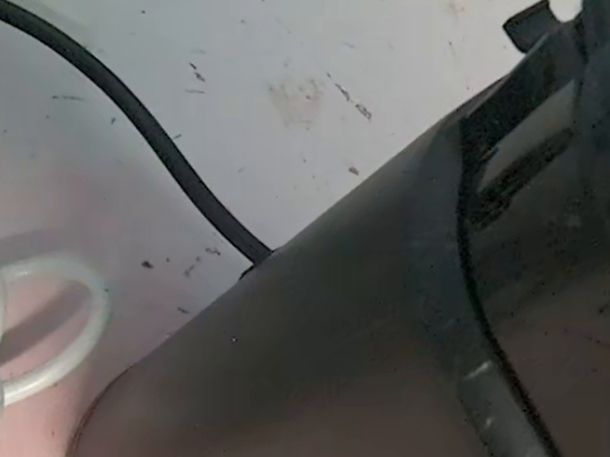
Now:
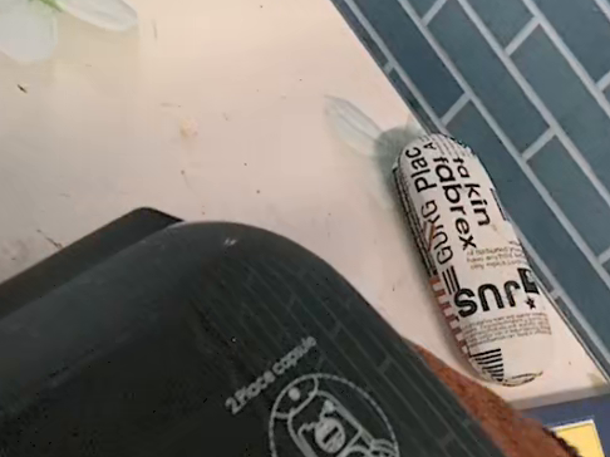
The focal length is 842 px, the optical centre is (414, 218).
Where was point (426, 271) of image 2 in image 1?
out of view
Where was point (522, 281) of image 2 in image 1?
out of view
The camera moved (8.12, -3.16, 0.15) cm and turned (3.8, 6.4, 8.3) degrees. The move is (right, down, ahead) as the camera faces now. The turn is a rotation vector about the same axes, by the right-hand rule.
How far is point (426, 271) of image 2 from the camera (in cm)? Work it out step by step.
Same point in image 1: out of view, so can't triangulate
Estimated depth ~ 51.8 cm
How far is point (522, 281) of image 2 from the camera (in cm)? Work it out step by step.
Same point in image 1: out of view, so can't triangulate
Estimated depth ~ 51.3 cm
